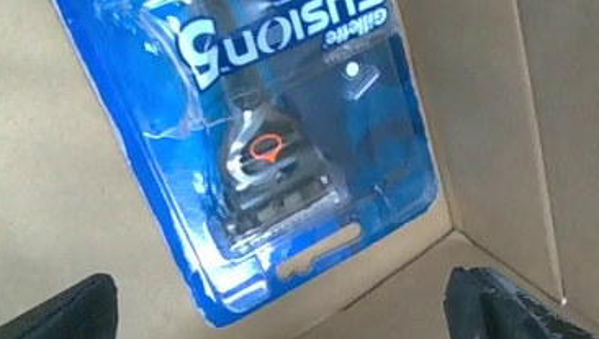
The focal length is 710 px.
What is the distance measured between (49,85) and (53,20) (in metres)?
0.019

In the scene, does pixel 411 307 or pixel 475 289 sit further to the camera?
pixel 411 307

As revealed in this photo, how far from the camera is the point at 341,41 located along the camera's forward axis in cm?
21.6

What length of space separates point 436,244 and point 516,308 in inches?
6.56

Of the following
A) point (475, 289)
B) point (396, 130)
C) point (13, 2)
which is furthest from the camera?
point (396, 130)

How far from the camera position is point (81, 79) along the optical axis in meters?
0.209

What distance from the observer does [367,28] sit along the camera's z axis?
21.9cm

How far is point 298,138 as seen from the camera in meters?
0.225

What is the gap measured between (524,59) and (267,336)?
13.8 cm

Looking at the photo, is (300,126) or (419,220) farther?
(419,220)

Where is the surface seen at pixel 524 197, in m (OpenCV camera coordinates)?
(0.074, 0.009, 0.228)

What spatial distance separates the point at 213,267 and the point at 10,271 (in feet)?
0.202

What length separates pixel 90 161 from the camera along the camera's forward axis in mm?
218

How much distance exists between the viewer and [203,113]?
0.686 feet

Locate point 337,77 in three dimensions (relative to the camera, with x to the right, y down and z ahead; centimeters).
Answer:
(1.2, -2.9, 22.2)

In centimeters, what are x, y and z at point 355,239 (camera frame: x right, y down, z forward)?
(2.1, 2.6, 25.7)

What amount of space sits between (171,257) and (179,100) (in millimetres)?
60

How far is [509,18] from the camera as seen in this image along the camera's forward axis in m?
0.194

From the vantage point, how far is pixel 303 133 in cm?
22.5

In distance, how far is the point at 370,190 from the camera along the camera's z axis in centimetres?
24.9

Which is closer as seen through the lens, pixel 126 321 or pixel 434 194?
pixel 126 321

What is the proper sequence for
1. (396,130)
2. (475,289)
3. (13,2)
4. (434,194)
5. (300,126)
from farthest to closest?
(434,194)
(396,130)
(300,126)
(13,2)
(475,289)

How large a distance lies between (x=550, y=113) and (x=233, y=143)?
9.4cm
